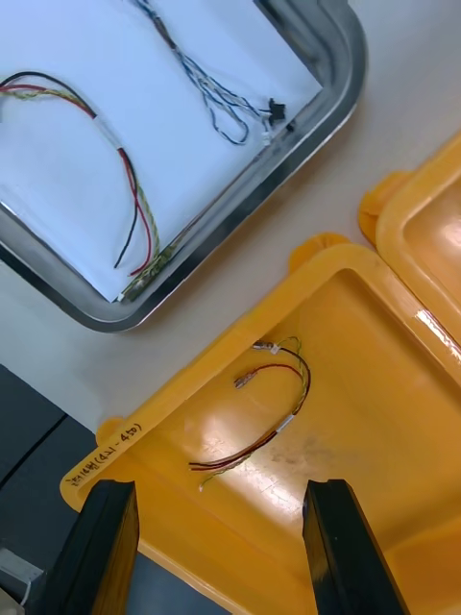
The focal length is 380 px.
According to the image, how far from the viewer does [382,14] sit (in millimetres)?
220

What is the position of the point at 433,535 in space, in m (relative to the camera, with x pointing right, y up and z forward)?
(0.212, -0.230, 0.377)

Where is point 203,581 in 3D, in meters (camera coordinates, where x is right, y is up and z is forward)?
(-0.017, -0.249, 0.340)

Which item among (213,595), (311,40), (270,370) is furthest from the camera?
(213,595)

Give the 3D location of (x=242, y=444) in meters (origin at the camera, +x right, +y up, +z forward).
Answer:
(0.019, -0.128, 0.353)

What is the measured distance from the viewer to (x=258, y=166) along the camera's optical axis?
9.82 inches

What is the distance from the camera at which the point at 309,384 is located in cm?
32.1

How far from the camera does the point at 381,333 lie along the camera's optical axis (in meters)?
0.300

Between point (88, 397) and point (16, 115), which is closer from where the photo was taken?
point (16, 115)

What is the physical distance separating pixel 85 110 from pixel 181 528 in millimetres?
362

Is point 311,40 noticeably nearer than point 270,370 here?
Yes

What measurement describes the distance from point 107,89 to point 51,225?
103 mm

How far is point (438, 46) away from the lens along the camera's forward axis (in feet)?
0.737

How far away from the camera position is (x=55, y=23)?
230 mm

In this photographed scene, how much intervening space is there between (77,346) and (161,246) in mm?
122

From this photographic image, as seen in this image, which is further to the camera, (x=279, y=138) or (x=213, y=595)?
(x=213, y=595)

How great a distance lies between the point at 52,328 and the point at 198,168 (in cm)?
18.3

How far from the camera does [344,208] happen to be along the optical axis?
0.265 metres

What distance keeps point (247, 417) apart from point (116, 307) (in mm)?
151

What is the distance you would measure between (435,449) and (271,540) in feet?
0.645

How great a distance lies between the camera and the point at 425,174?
193 millimetres

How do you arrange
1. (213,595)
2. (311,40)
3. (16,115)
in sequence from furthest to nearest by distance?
(213,595)
(16,115)
(311,40)

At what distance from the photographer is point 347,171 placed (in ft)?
0.839
